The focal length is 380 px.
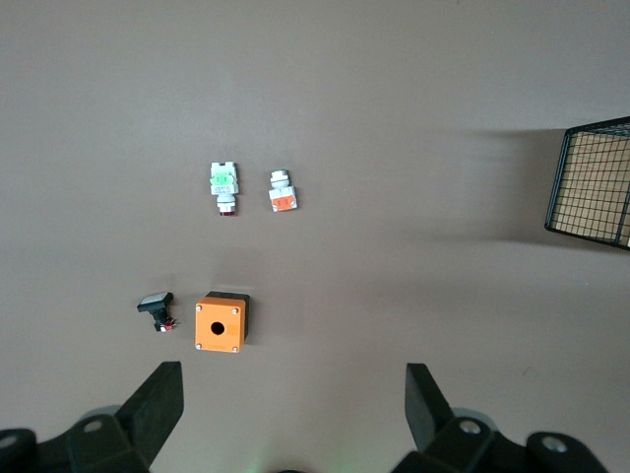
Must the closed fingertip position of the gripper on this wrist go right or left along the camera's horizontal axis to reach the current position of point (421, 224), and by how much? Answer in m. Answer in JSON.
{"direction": "right", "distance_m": 0.177}

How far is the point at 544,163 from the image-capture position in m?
0.590

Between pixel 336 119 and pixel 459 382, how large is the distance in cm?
49.0

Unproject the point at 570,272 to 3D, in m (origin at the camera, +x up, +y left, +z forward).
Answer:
(-0.052, -0.412, 0.617)

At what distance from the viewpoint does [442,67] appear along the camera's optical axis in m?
0.573

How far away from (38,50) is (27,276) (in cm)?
37.3

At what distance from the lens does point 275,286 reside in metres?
0.644

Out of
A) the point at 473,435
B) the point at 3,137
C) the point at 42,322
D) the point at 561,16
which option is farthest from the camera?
the point at 42,322

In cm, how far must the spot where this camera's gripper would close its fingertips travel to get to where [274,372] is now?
53.9

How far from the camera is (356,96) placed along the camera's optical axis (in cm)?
58.6

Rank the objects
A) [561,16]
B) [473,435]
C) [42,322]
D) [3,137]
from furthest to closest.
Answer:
1. [42,322]
2. [3,137]
3. [561,16]
4. [473,435]

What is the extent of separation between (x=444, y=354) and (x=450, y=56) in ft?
1.569

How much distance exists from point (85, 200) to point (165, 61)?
264mm

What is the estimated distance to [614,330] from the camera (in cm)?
63.1

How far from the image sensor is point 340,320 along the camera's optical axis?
0.649 metres

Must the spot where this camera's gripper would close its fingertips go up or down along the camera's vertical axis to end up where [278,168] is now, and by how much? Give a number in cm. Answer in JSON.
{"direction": "up", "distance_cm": 17.7}

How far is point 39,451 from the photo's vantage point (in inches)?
4.07

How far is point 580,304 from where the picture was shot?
2.052 ft

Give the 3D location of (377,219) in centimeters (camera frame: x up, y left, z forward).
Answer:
(3.5, -9.6, 61.7)

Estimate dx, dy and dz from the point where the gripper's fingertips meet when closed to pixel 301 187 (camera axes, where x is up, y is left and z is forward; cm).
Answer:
(14.7, 1.6, 44.9)

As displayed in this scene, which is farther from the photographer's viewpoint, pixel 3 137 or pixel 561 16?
pixel 3 137

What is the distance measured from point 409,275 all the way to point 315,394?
0.885ft

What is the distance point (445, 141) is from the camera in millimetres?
591

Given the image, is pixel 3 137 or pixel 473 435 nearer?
pixel 473 435

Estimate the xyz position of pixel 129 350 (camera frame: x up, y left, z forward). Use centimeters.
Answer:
(-19.5, 33.7, 67.6)

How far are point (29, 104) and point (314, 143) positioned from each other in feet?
1.525

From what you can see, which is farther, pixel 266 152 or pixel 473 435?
pixel 266 152
